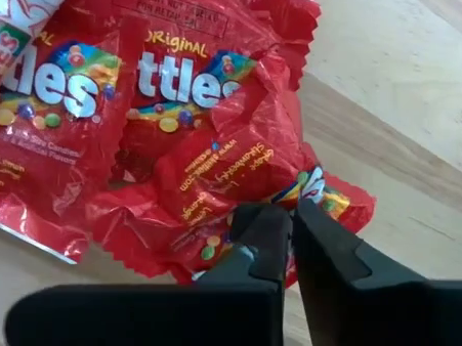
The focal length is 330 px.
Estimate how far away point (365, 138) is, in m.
0.12
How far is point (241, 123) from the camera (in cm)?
10.2
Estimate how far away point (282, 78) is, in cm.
10.5
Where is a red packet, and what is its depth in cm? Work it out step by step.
Location: (25, 171)
Endpoints: (6, 229), (77, 9)
Apparent span = √((77 - 6)² + (229 - 9)²) = 231 px
Real span ≈ 6.7 cm
Depth = focal length · real span / apparent span = 330 · 6.7 / 231 = 9.6 cm
